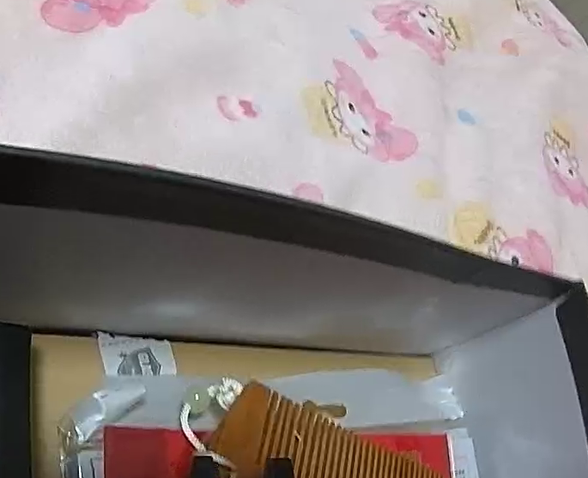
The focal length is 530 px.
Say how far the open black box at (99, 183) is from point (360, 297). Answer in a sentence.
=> The actual distance between the open black box at (99, 183) and point (360, 297) is close to 3.7 in.
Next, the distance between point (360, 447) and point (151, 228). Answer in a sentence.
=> In the real scene, point (360, 447) and point (151, 228) are separated by 3.3 in, point to point.
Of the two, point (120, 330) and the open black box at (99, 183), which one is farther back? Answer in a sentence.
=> Of the two, point (120, 330) and the open black box at (99, 183), the farther is point (120, 330).
